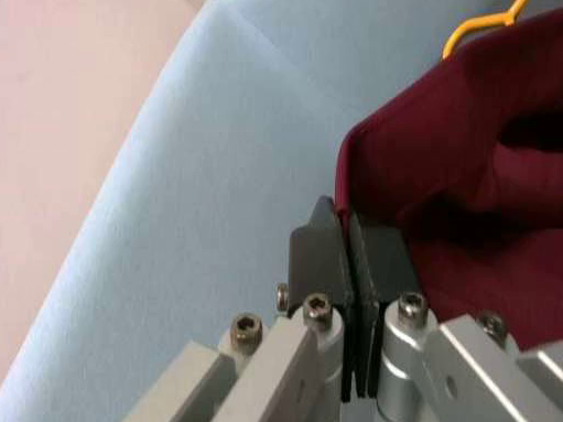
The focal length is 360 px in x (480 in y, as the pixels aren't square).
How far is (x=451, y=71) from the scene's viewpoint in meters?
0.173

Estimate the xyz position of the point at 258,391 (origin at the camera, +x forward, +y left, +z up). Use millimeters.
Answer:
(68, 4, -26)

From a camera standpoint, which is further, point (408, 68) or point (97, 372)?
point (408, 68)

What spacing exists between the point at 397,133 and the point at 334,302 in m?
0.100

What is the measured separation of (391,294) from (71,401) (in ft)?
1.139

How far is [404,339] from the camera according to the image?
0.085 m

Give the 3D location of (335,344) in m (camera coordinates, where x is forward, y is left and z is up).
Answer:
(0.089, -0.014, -0.025)

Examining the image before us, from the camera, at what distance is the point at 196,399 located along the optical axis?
0.072 m

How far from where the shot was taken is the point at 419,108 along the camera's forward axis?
0.574 ft

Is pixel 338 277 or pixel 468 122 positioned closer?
pixel 338 277

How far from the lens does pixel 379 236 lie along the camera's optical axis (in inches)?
4.53

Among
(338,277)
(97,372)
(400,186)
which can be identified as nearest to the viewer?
(338,277)

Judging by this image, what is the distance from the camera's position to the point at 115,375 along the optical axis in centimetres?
36.0

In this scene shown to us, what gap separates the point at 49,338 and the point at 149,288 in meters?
0.096

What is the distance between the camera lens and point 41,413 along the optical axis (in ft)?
1.066

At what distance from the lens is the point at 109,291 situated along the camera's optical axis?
1.252 ft

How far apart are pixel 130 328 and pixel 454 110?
34.3 cm

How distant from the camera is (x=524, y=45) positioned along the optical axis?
0.173m

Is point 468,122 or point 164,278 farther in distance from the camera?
point 164,278

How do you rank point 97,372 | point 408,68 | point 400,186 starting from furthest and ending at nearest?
1. point 408,68
2. point 97,372
3. point 400,186

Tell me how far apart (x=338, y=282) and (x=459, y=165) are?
0.368ft

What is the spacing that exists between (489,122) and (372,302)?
0.130 metres

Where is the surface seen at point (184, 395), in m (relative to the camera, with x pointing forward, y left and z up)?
(0.071, 0.019, -0.027)
